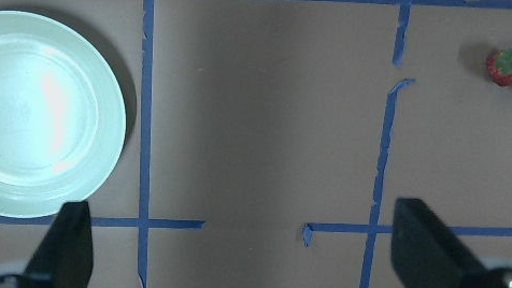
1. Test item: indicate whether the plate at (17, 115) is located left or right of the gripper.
Left
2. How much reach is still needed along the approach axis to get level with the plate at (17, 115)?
12.2 inches
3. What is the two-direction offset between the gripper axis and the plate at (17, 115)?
Left: 7.7 inches, down: 1.9 inches
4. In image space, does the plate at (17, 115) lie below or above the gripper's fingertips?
Above
